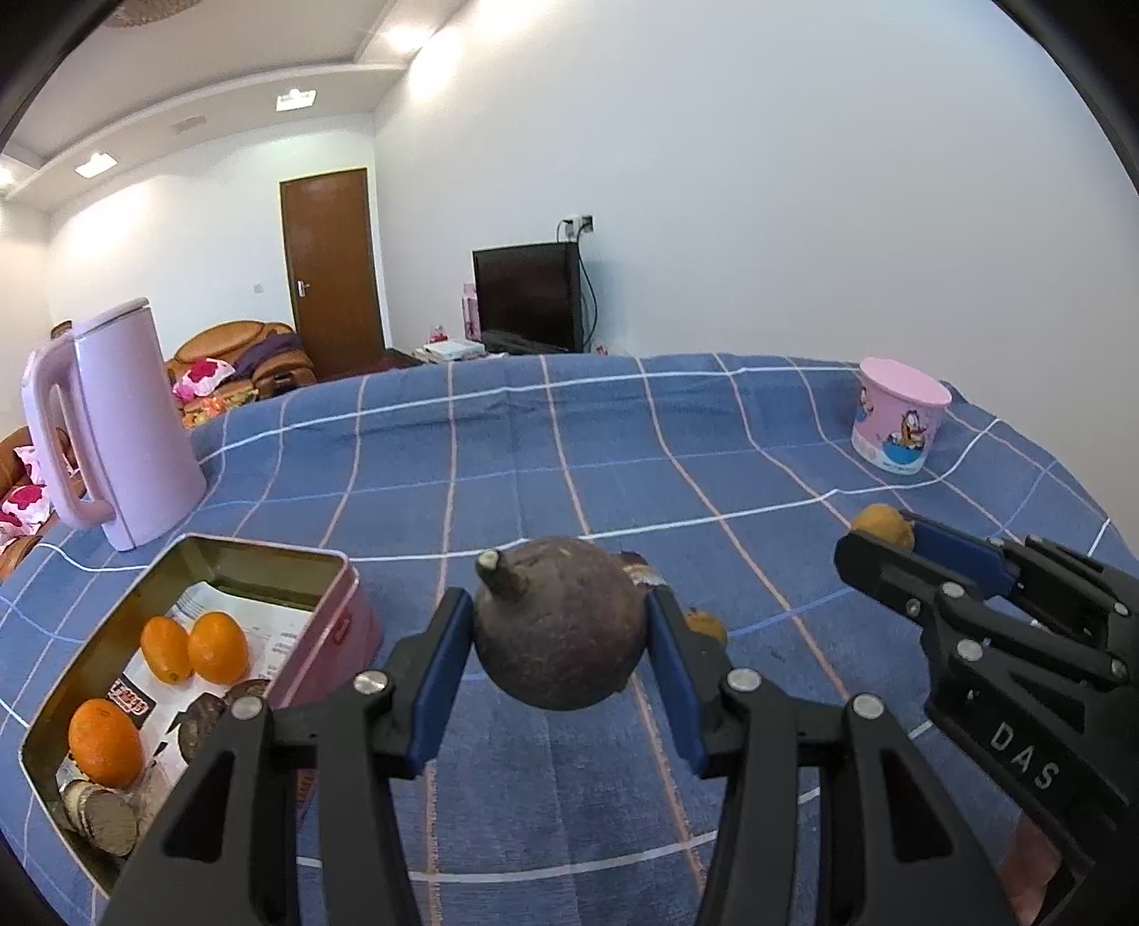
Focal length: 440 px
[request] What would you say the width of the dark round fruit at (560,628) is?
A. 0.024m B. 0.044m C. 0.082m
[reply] B.
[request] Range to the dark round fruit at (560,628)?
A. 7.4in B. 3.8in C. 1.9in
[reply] B.
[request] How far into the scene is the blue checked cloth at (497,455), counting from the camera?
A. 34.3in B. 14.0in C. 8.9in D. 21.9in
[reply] B.
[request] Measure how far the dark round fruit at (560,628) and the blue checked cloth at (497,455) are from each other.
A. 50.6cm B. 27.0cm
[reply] B.
